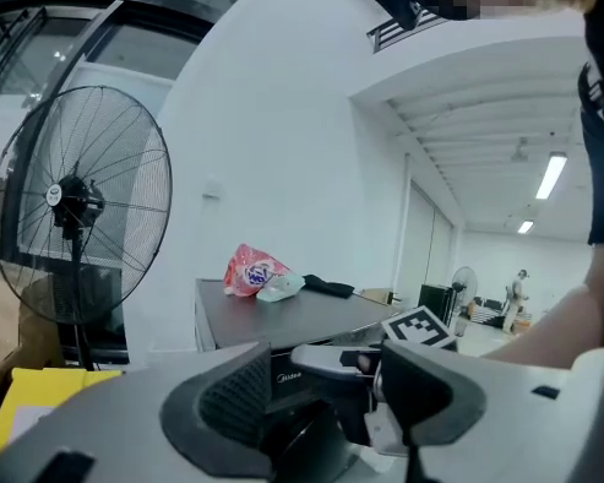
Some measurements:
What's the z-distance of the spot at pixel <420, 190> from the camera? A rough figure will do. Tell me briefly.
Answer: The spot at pixel <420, 190> is at a depth of 2.80 meters.
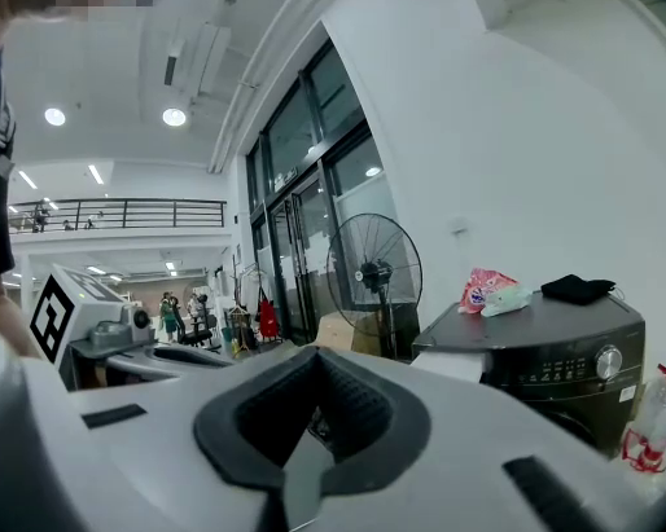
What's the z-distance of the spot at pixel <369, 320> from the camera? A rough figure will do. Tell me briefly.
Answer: The spot at pixel <369, 320> is at a depth of 1.67 meters.
